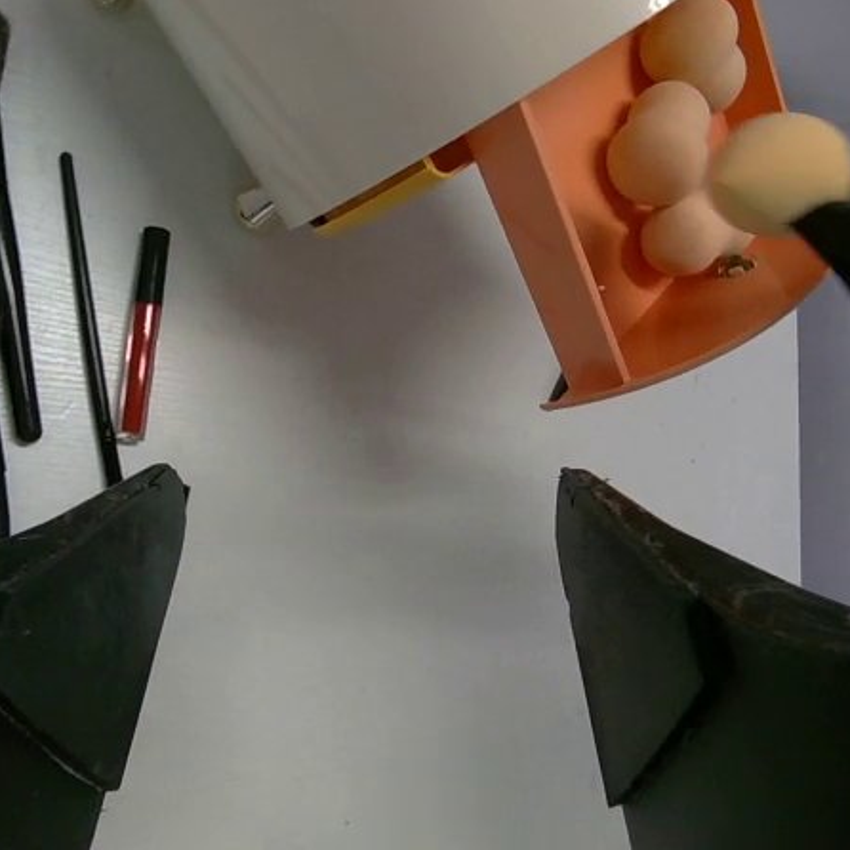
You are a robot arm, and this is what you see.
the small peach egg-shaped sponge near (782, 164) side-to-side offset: Right: 0.12 meters
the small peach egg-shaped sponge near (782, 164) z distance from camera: 0.23 meters
